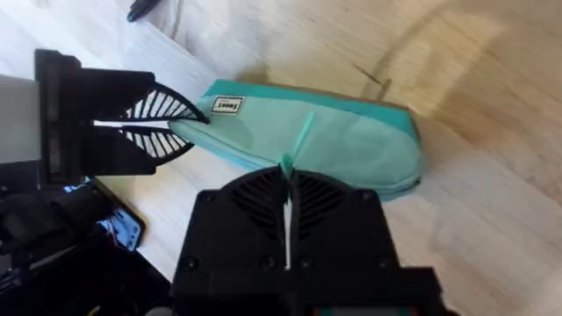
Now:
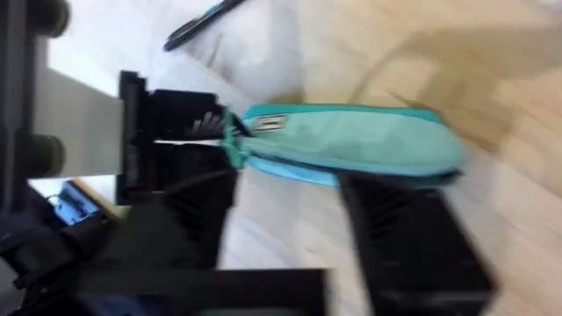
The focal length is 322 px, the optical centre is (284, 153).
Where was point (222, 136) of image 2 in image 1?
[169, 118]
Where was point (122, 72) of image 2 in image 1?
[38, 51]
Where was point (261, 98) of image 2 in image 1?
[226, 74]
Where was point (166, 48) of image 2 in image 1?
[129, 18]
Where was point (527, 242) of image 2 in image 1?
[511, 249]
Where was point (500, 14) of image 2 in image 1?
out of view
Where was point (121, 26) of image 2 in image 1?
out of view
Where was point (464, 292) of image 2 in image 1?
on the gripper
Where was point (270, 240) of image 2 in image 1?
hidden
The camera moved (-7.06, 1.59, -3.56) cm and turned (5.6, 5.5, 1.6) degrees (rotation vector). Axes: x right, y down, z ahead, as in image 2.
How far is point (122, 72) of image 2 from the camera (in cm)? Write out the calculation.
Same point in image 1: (38, 51)
Lens distortion: small
Without the rotation = (38, 51) rotated by (-5.6, -5.5, -1.6) degrees = (-10, 85)
Disparity in x = -10 − 122 = -132 px
Pixels from centre = -10 − 284 = -294 px
Depth = (focal length × move right − pixels from centre × move ahead) ÷ disparity = (322 × (-7.06) − (-294) × (-3.56)) ÷ (-132) = (-2273.32 − 1046.64) ÷ (-132) = -3319.96 ÷ (-132) = 25.2 cm
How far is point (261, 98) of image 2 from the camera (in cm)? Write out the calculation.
Same point in image 1: (226, 74)
Lens distortion: small
Without the rotation = (226, 74) rotated by (-5.6, -5.5, -1.6) degrees = (193, 107)
Disparity in x = 193 − 261 = -68 px
Pixels from centre = 193 − 284 = -91 px
Depth = (focal length × move right − pixels from centre × move ahead) ÷ disparity = (322 × (-7.06) − (-91) × (-3.56)) ÷ (-68) = (-2273.32 − 323.96) ÷ (-68) = -2597.28 ÷ (-68) = 38.2 cm
